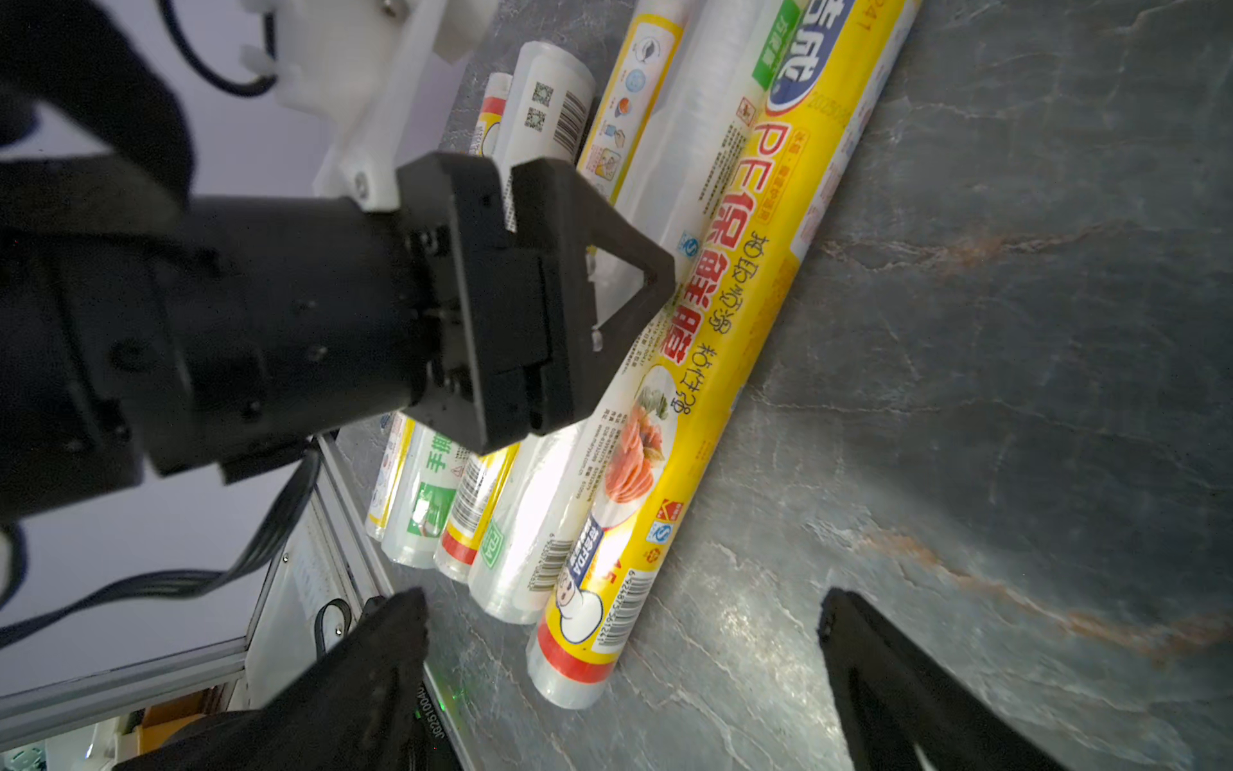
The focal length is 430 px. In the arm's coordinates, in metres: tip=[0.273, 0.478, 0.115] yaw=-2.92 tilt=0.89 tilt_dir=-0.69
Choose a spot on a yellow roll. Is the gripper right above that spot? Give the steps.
Yellow roll: at (720, 301)
Going straight down, the gripper lands at: (771, 553)
Offset right in the image ~ -0.001 m
Offset up in the image ~ 0.089 m
Image right, in the arm's axes = (cos(yaw), sin(yaw)) = (cos(-2.92), sin(-2.92)) = (-0.976, -0.220)
Image up, in the arm's axes = (-sin(yaw), cos(yaw)) = (0.220, -0.976)
Move = offset right * image right + offset up * image up = -0.001 * (-0.976, -0.220) + 0.089 * (0.220, -0.976) = (0.021, -0.087) m
Target = tip + move = (0.273, 0.478) + (0.021, -0.087) = (0.294, 0.391) m
Distance to move = sqrt(0.021**2 + (-0.087)**2) = 0.089 m
Lined up (within 0.02 m)? 0.089 >= 0.02, so no
